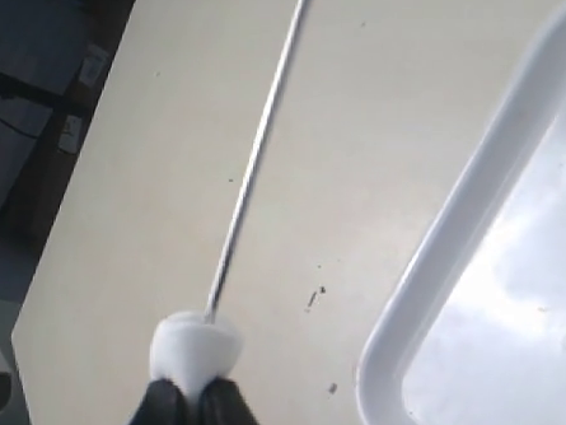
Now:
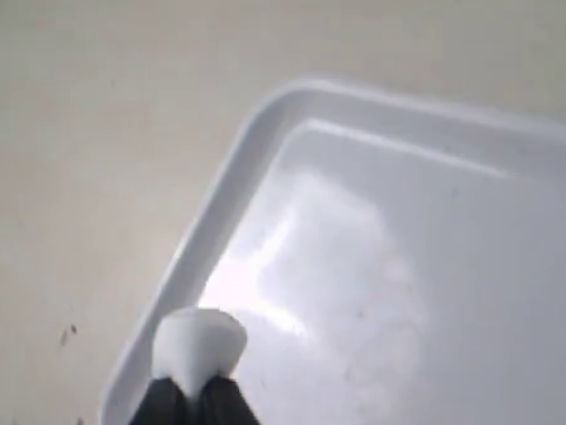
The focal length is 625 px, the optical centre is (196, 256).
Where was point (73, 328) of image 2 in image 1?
[322, 289]
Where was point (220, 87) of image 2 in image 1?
[499, 12]
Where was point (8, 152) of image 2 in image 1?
[247, 117]
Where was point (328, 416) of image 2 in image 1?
out of view
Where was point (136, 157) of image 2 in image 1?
[392, 104]
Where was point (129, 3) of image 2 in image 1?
out of view
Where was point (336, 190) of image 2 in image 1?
out of view
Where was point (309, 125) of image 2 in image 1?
out of view
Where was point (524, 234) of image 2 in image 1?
out of view
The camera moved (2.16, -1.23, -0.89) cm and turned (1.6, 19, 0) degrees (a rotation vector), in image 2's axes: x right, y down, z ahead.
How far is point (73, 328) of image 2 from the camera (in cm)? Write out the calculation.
In image 1: (322, 289)
Lens distortion: small
Corrected for the turn = (322, 289) rotated by (-1.6, -19, 0) degrees = (113, 306)
Shift in x = 113 - 73 = 40 px
Pixels from centre = 113 - 196 = -83 px
Depth = (focal length * move right - pixels from centre * move ahead) / shift = (625 * 2.16 - (-83) * (-0.89)) / 40 = (1350 - 73.87) / 40 = 1276.13 / 40 = 31.9 cm
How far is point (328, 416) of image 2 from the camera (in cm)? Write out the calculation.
In image 1: out of view, so can't triangulate
Depth by eye ~ 21.3 cm
